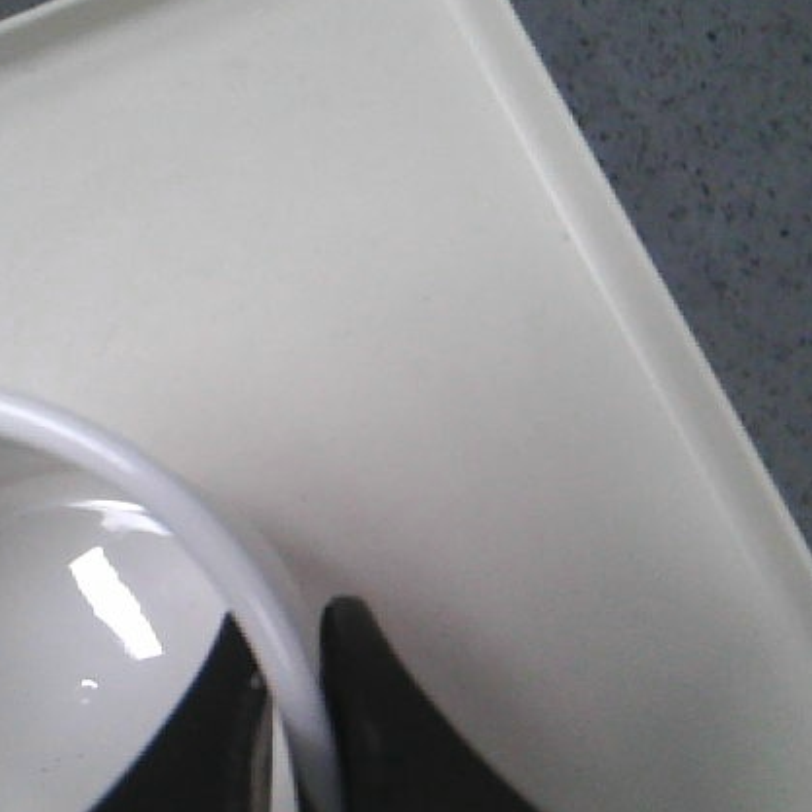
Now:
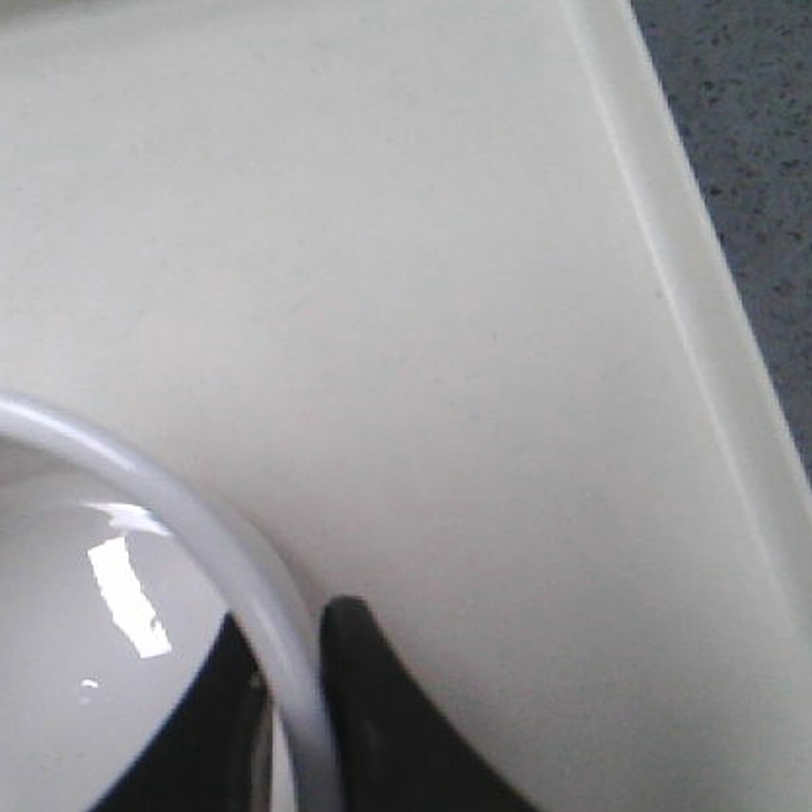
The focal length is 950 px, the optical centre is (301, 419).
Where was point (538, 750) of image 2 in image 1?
[516, 650]
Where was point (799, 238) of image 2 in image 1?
[685, 166]
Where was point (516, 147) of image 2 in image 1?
[420, 126]
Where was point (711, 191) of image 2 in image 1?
[601, 138]
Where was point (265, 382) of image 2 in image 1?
[230, 368]
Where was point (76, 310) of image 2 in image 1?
[55, 331]
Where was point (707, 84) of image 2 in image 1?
[583, 42]
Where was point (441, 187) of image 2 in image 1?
[358, 173]
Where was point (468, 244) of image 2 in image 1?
[390, 219]
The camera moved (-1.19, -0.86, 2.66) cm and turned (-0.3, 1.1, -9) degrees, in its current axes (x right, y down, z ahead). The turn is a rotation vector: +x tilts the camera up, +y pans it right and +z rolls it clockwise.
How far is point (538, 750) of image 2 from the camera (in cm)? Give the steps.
Match in image 1: (516, 650)
Lens distortion: small
Corrected for the turn = (516, 650) rotated by (0.3, -1.1, 9) degrees = (459, 673)
Parallax in x = 459 − 538 = -79 px
Pixels from centre = 459 − 301 = 158 px
Depth = (focal length × move right − pixels from centre × move ahead) / parallax = (950 × (-1.19) − 158 × 2.66) / (-79) = (-1130.5 − 420.28) / (-79) = -1550.78 / (-79) = 19.6 cm
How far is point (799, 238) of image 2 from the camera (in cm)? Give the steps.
Match in image 1: (685, 166)
Lens distortion: small
Corrected for the turn = (685, 166) rotated by (0.3, -1.1, 9) degrees = (699, 224)
Parallax in x = 699 − 799 = -100 px
Pixels from centre = 699 − 301 = 398 px
Depth = (focal length × move right − pixels from centre × move ahead) / parallax = (950 × (-1.19) − 398 × 2.66) / (-100) = (-1130.5 − 1058.68) / (-100) = -2189.18 / (-100) = 21.9 cm
